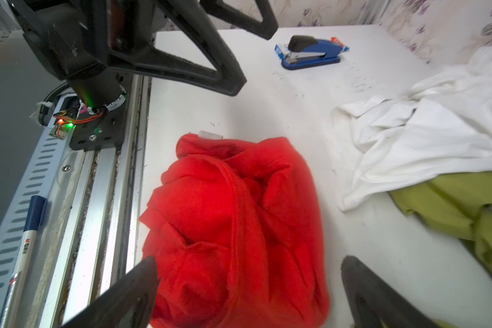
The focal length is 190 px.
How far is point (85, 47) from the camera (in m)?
0.106
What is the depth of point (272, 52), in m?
0.492
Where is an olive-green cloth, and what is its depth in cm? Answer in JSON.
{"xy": [449, 200], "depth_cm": 22.0}
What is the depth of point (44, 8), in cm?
21.6
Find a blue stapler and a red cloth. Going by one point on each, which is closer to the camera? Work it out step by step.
Blue stapler: at (308, 51), depth ≈ 43.6 cm
Red cloth: at (234, 243), depth ≈ 12.1 cm
Compare the depths: 12.1 < 43.6
Closer: red cloth
